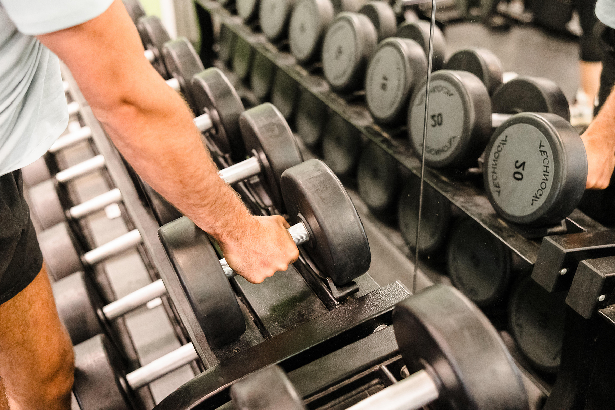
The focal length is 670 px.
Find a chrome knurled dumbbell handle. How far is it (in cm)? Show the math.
Location: (296, 236)
Opposite edges: (224, 270), (307, 229)
Span in the image = √((307 − 224)² + (270 − 229)²) = 93 px
Real span ≈ 13.6 cm
Depth = focal length × real span / span in the image = 670 × 13.6 / 93 = 98.0 cm
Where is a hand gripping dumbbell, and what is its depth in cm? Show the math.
Location: (309, 229)
Opposite edges: (184, 290), (353, 207)
Span in the image = √((353 − 184)² + (290 − 207)²) = 188 px
Real span ≈ 26.7 cm
Depth = focal length × real span / span in the image = 670 × 26.7 / 188 = 95.2 cm
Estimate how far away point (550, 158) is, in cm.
107.7
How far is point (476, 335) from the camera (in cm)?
74.5
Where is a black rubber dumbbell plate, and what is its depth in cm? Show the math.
Location: (203, 281)
Opposite edges: (175, 220), (232, 340)
Span in the image = √((232 − 175)² + (340 − 220)²) = 133 px
Real span ≈ 18.3 cm
Depth = focal length × real span / span in the image = 670 × 18.3 / 133 = 92.2 cm
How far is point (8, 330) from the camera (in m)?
0.93
